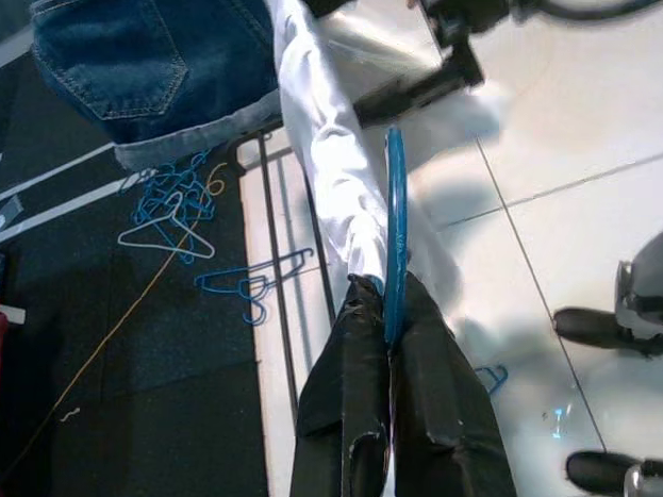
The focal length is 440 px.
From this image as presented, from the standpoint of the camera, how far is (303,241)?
110.5 centimetres

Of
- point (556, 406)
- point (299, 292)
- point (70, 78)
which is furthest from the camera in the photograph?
point (299, 292)

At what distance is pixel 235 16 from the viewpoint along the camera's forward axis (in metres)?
0.47

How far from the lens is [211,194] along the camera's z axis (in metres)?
1.26

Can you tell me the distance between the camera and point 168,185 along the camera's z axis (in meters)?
1.32

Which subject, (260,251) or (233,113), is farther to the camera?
(260,251)

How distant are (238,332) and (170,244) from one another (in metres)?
0.37

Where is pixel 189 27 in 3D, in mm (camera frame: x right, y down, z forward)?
(-147, -230, 442)

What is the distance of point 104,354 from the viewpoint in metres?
1.16

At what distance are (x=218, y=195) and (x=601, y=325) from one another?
99.5 centimetres

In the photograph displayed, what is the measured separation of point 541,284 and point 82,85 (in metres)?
0.86

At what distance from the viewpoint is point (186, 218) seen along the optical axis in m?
1.25

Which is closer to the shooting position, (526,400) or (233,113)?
(233,113)

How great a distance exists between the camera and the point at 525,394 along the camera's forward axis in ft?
2.66

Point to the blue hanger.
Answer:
(395, 206)

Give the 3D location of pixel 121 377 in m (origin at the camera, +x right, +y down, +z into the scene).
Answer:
(-0.549, 0.337, 1.117)

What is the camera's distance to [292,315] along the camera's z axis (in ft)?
3.40

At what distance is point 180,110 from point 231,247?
28.73 inches
